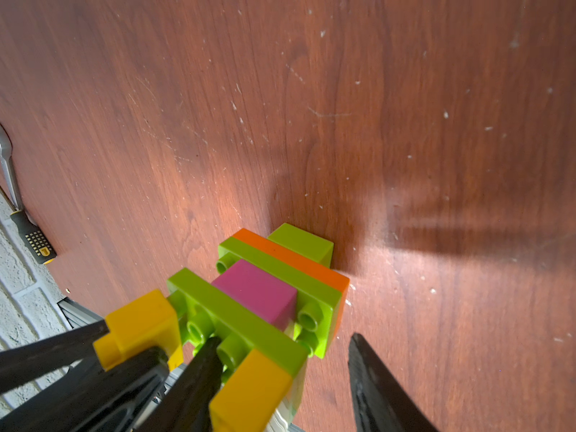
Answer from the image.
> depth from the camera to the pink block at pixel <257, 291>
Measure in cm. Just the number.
9.7
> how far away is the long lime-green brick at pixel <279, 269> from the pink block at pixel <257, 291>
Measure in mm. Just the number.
15
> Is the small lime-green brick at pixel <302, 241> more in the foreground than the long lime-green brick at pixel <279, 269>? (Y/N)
N.
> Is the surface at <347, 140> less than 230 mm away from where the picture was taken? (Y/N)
Y.
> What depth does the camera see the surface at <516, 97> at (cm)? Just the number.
7.5
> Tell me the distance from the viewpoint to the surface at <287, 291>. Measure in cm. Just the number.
9.9
